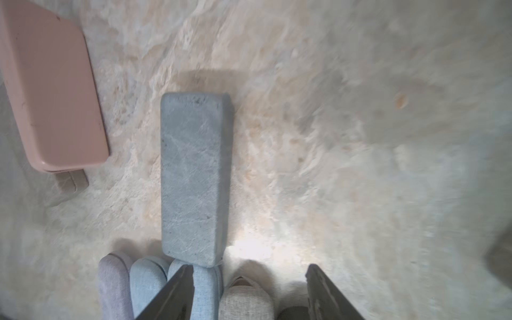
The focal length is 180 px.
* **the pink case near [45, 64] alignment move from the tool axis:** left: 0.226 m, then up: 0.094 m
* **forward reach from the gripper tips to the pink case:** 0.159 m
